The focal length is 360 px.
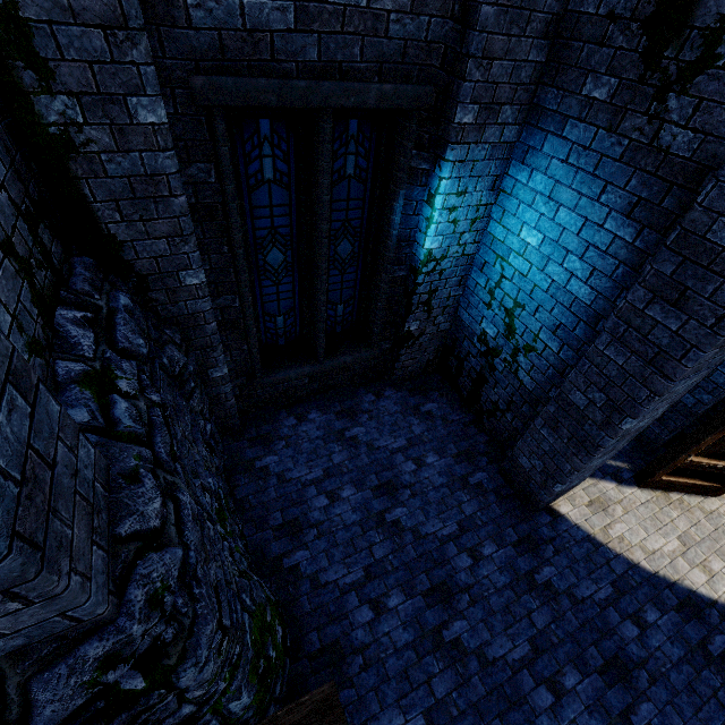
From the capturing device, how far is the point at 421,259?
512 cm

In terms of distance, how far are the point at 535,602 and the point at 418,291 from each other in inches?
175

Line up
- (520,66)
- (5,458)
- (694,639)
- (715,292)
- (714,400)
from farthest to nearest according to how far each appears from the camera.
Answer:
(714,400) → (694,639) → (520,66) → (715,292) → (5,458)

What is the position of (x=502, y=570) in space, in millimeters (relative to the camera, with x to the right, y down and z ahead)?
(1884, 2800, 4883)

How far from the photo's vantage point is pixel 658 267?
322cm

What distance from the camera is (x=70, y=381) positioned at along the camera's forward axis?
238 cm

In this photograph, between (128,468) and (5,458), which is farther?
(128,468)

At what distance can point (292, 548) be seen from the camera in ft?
15.8

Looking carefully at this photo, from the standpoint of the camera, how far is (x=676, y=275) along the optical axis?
3109mm

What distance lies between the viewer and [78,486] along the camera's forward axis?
1.63 m

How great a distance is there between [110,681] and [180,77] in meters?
4.05

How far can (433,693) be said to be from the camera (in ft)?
12.9

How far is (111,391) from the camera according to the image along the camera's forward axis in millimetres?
2596

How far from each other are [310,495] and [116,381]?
11.1ft

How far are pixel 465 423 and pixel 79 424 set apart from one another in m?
5.67

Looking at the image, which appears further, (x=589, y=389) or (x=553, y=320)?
(x=553, y=320)

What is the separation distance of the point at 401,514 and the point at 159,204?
4792mm

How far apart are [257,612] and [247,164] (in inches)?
178

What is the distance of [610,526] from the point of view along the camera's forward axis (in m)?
5.46

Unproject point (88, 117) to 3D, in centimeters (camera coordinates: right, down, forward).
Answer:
(-202, -181, 268)

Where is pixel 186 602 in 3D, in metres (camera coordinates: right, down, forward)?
(-1.00, 1.36, 2.06)

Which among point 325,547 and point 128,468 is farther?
point 325,547

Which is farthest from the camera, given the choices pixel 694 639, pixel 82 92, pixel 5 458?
pixel 694 639
